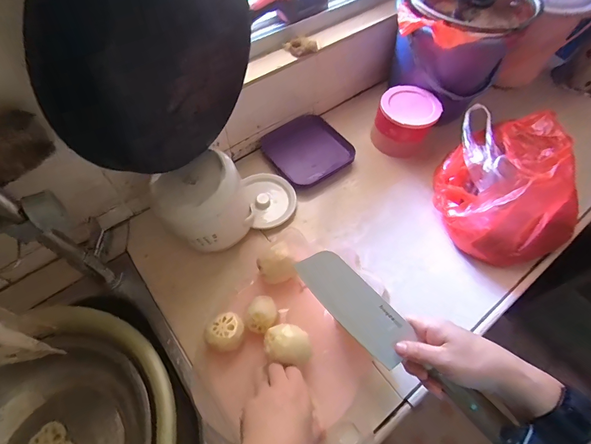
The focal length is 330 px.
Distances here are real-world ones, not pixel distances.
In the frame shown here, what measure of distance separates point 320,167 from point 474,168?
254mm

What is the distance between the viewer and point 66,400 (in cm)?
51.2

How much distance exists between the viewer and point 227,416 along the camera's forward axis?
0.414 metres

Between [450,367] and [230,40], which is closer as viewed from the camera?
[450,367]

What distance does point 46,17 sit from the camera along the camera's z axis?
248 millimetres

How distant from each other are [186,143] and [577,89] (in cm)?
93.8

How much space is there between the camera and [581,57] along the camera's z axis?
0.769 metres

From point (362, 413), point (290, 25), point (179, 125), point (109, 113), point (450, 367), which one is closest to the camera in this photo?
point (109, 113)

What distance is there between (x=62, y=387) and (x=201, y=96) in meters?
0.494

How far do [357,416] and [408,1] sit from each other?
65.3 centimetres

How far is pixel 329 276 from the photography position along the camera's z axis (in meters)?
0.395

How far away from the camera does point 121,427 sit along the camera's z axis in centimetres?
50.4

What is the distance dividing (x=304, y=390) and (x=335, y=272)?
0.135 metres

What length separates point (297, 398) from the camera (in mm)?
355

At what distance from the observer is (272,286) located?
0.477 metres

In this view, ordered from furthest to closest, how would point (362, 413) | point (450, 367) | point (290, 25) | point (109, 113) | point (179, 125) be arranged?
point (290, 25), point (362, 413), point (179, 125), point (450, 367), point (109, 113)

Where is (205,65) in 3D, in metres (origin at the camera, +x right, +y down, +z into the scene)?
(-0.098, -0.171, 0.362)

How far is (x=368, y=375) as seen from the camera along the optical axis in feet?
1.455

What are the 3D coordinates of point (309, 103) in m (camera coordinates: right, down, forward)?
(0.029, -0.250, 0.702)

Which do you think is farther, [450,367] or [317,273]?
[317,273]

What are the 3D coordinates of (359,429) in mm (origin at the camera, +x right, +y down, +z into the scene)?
(79, 256, 410)

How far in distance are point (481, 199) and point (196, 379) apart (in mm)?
491

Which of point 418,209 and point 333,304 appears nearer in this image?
point 333,304
